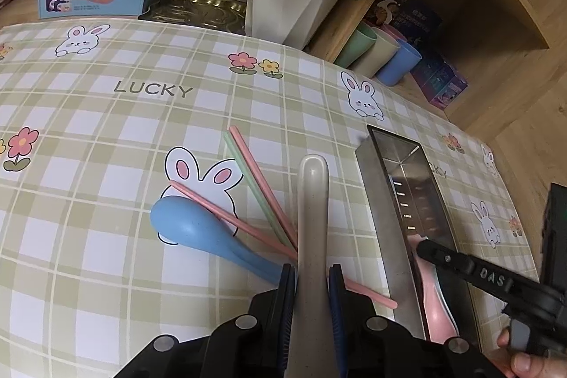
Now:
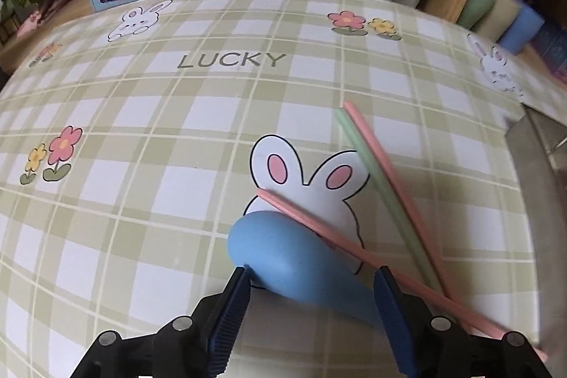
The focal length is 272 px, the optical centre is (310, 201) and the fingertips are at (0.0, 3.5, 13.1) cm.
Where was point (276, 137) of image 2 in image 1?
[183, 148]
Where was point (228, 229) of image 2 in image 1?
[151, 207]
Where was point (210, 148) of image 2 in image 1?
[138, 154]
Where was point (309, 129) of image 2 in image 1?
[204, 144]
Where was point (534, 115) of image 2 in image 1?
[378, 135]
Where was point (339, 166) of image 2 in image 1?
[223, 169]
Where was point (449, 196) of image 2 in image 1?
[301, 191]
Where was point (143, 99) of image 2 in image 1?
[88, 113]
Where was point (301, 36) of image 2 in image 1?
[206, 73]
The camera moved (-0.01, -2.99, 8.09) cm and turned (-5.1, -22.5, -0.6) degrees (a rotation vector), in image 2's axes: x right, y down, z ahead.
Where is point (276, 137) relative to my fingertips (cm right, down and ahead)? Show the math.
In image 1: (183, 148)
Lens distortion: too large to triangulate
Depth by eye ≈ 16.8 cm
Right of the camera = (x - centre x) * depth / focal length = (276 - 310) * 16.8 / 272 = -2.1 cm
Down from the camera = (y - centre y) * depth / focal length = (137 - 201) * 16.8 / 272 = -4.0 cm
Offset = (right, down, depth) - fingertips = (-2.1, -4.0, 16.8) - (0.0, 3.5, 13.1) = (-2.1, -7.5, 3.7) cm
Between the fingers? no
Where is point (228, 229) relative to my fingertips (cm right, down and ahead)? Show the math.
In image 1: (151, 207)
Lens distortion: large, but it has little effect on this depth
With the camera's turn undone = (151, 207) rotated by (5.1, 22.5, 0.6) degrees = (273, 182)
Disparity in y = 182 - 229 = -47 px
Pixels from centre = 182 - 201 = -19 px
Depth = (focal length * move down - pixels from centre * move ahead) / disparity = (272 * (-2.99) - (-19) * 8.09) / (-47) = (-813.28 - (-153.71)) / (-47) = -659.57 / (-47) = 14.0 cm
Right of the camera = (x - centre x) * depth / focal length = (228 - 310) * 14.0 / 272 = -4.2 cm
Down from the camera = (y - centre y) * depth / focal length = (229 - 201) * 14.0 / 272 = 1.4 cm
Offset = (right, down, depth) - fingertips = (-4.2, 1.4, 14.0) - (0.0, 3.5, 13.1) = (-4.2, -2.1, 0.9) cm
Between the fingers? maybe
